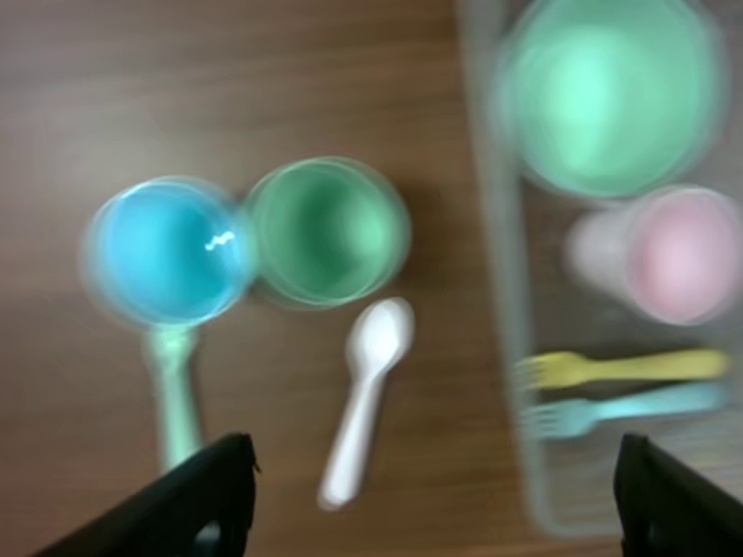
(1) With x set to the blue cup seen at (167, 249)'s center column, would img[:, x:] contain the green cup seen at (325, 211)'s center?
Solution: yes
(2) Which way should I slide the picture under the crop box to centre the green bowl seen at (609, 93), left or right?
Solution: left
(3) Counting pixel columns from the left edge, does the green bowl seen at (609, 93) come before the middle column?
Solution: no
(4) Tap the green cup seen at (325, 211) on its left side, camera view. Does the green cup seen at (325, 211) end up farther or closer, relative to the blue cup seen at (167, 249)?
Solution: farther
